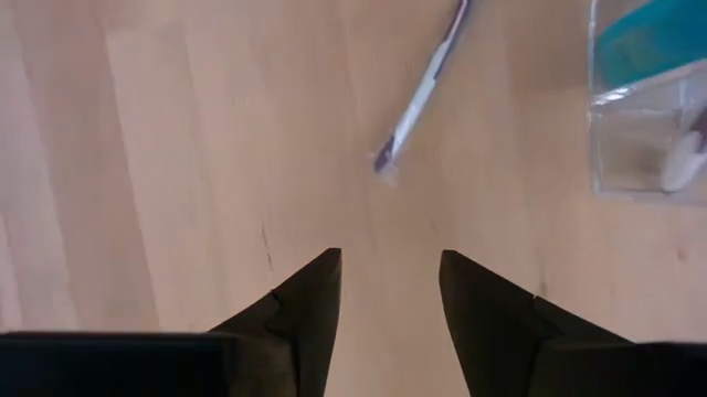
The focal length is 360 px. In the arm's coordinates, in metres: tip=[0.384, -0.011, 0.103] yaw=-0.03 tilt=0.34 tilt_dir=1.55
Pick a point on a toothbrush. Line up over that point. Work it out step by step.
Toothbrush: pixel (389, 154)
Going straight down, the gripper lands at: (374, 231)
Offset right in the picture ≈ 0.010 m
Offset up in the picture ≈ 0.047 m
Picture right, in the arm's axes = (cos(yaw), sin(yaw)) = (cos(-0.03), sin(-0.03)) = (1.000, -0.030)
Picture up, in the arm's axes = (-sin(yaw), cos(yaw)) = (0.030, 1.000)
Move = offset right × picture right + offset up × picture up = 0.010 × (1.000, -0.030) + 0.047 × (0.030, 1.000) = (0.011, 0.047) m
Goal = tip + move = (0.384, -0.011) + (0.011, 0.047) = (0.395, 0.036) m
Length of the move = √(0.011² + 0.047²) = 0.048 m
Lined up before moving (within 0.02 m)? 0.048 ≥ 0.02, so no
